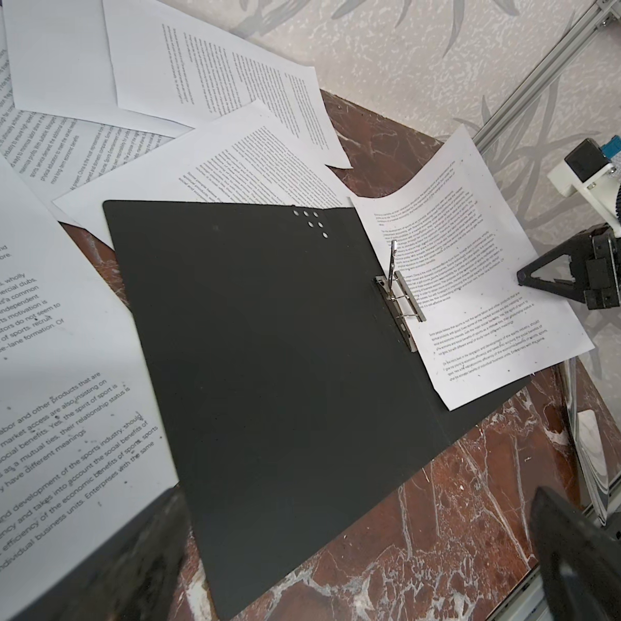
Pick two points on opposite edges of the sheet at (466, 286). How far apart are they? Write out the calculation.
Real span ≈ 28.9 cm
Edge pixels: (406, 184), (520, 377)
Span in the image = √((520 − 406)² + (377 − 184)²) = 224 px
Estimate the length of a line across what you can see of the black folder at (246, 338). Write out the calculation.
Real span ≈ 32.5 cm
Edge pixels: (139, 201), (376, 503)
Span in the image = √((376 − 139)² + (503 − 201)²) = 384 px
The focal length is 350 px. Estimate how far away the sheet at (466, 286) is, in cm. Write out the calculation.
Distance = focal length × real span ÷ span in the image = 350 × 28.9 ÷ 224 = 45.2 cm
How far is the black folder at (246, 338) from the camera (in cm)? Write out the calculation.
Distance = focal length × real span ÷ span in the image = 350 × 32.5 ÷ 384 = 29.6 cm
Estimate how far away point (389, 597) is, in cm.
27.5
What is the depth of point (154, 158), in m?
0.340
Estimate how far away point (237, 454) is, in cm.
26.0
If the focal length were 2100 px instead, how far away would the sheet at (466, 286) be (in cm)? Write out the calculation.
Distance = focal length × real span ÷ span in the image = 2100 × 28.9 ÷ 224 = 270.9 cm
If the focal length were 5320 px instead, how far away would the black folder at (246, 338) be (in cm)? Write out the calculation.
Distance = focal length × real span ÷ span in the image = 5320 × 32.5 ÷ 384 = 450.3 cm
